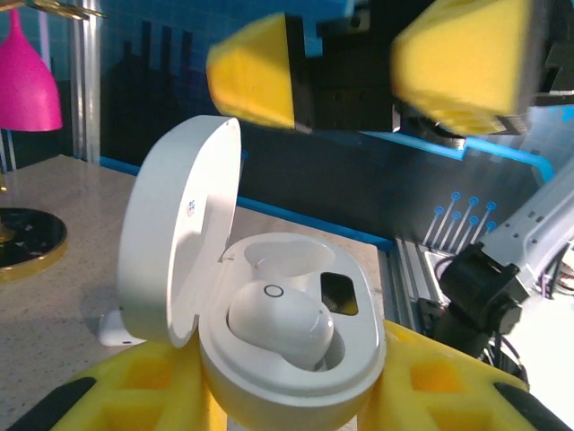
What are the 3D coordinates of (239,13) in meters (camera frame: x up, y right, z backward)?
(0.374, -0.089, -0.645)

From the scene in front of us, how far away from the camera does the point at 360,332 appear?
68 millimetres

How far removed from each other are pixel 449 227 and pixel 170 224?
764 millimetres

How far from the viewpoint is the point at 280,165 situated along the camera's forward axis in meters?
0.746

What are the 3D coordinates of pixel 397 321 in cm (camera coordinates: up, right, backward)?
(-16.3, 17.0, -53.3)

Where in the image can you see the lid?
[179, 242]

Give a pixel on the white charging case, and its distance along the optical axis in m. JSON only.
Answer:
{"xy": [296, 368], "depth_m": 0.059}

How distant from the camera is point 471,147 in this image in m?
0.664

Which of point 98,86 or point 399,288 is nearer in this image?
point 399,288

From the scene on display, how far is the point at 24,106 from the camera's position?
17.59 inches

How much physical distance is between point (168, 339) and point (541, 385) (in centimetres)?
58.3

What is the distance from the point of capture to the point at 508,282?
37.6 cm

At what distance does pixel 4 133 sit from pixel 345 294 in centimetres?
75.5

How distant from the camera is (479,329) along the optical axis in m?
0.409

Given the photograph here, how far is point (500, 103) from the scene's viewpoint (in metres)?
0.100

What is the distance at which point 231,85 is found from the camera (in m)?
0.158

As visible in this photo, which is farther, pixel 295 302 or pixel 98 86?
pixel 98 86

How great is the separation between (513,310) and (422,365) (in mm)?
390
